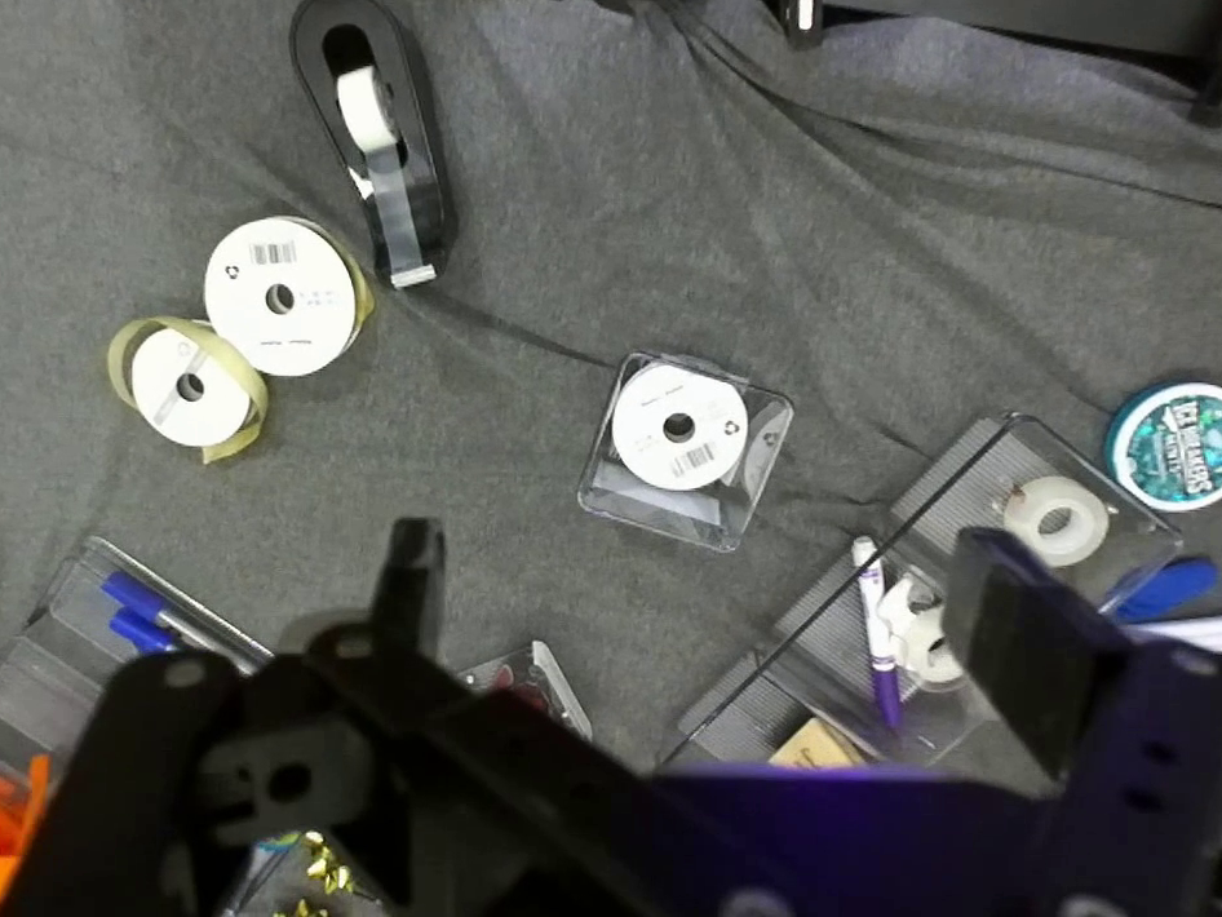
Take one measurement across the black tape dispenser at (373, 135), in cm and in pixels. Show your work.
True size ~ 6.2 cm
Endpoints: (335, 152), (435, 110)
Size in pixels = sqrt((435 - 335)**2 + (152 - 110)**2) = 108 px
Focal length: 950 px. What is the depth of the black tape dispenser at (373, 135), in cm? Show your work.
Depth = focal length * true size / size in pixels = 950 * 6.2 / 108 = 54.5 cm
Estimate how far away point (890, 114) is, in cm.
52.2
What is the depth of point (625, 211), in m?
0.577
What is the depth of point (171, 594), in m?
0.730
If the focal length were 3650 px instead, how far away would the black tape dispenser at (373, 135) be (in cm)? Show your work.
Depth = focal length * true size / size in pixels = 3650 * 6.2 / 108 = 209.5 cm
